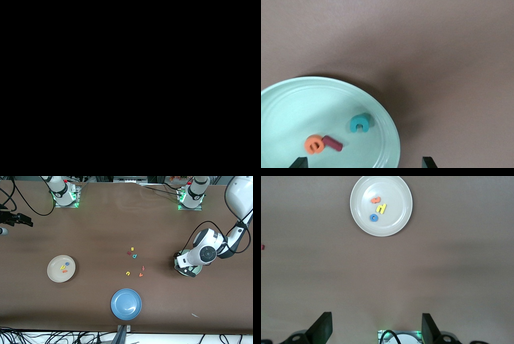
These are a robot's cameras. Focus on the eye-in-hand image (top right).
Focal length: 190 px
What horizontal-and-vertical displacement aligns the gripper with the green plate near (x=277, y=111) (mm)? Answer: left by 112 millimeters, up by 28 millimeters
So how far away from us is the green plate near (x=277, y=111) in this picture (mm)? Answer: ~233 millimeters
